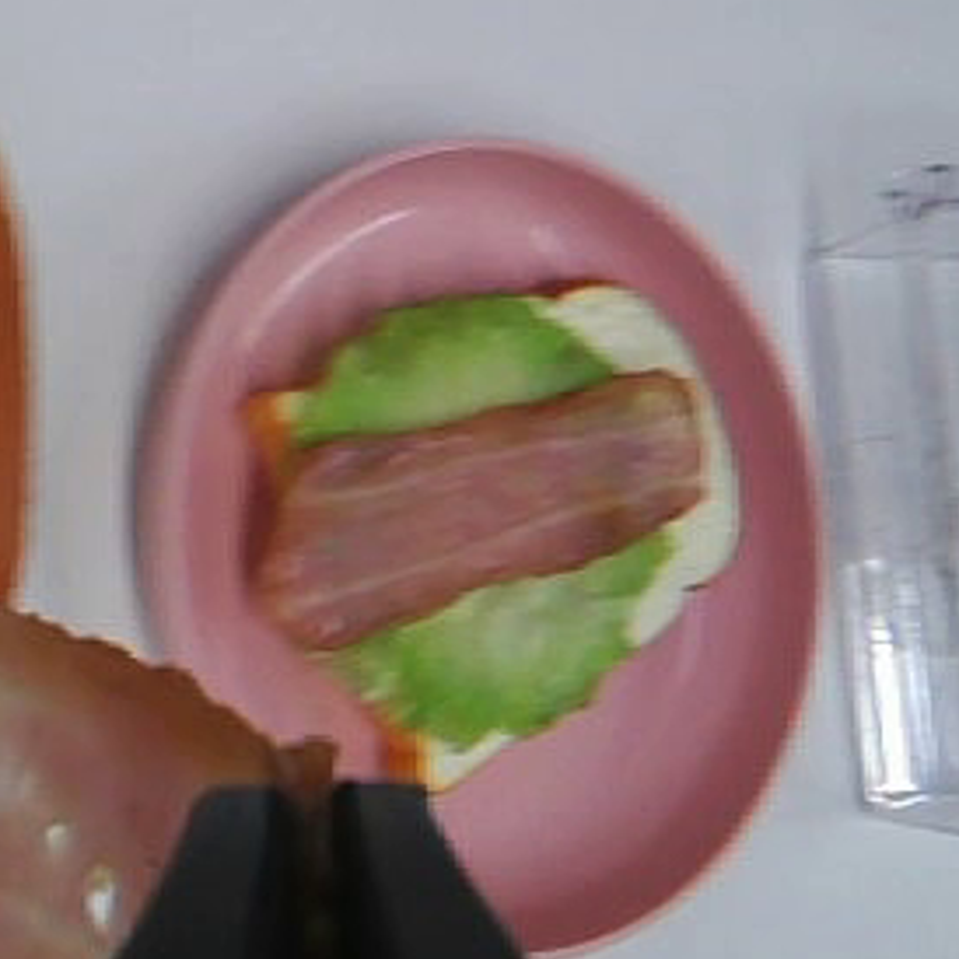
The bacon strip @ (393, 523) stays put; if you carried the plate @ (579, 831) there, would you move it right or left across the image?

left

Compared with 20 millimetres, is the bacon strip wider? Reply YES or NO.

YES

Is the bacon strip down or up from the plate @ (579, 831), going by the image?

up

